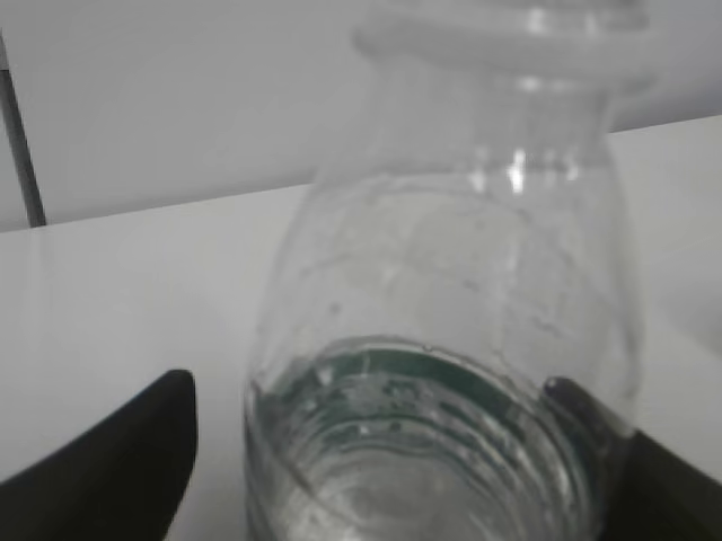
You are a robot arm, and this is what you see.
camera to point (432, 173) distance pls
Roughly 41.0 centimeters
depth check: point (252, 338) vs point (342, 21), which is farther
Point (342, 21)
What depth would a depth sensor at the camera report for point (307, 267)?
Roughly 29.6 centimeters
Estimate how far from the lens point (461, 106) is.
Roughly 44.3 centimeters
How far does point (624, 244) lie from the point of view of this shot?
Roughly 34.6 centimeters
How far does the camera sit from point (555, 263)?
Roughly 32.4 centimeters
